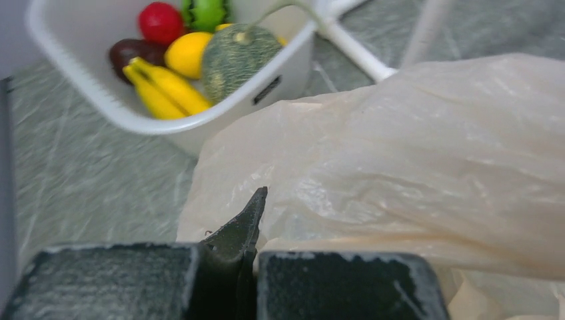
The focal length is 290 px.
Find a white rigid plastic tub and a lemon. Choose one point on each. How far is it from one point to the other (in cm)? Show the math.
White rigid plastic tub: at (75, 28), depth ≈ 39.4 cm
Lemon: at (183, 55), depth ≈ 42.5 cm
Offset in the image plane ≈ 14.3 cm
Depth offset = 42.5 − 39.4 = 3.1 cm
Total distance = √(offset in the image plane² + depth offset²) = √(14.3² + 3.1²) = 14.6 cm
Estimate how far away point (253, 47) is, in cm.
33.9
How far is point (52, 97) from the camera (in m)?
0.50
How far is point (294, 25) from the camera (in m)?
0.41
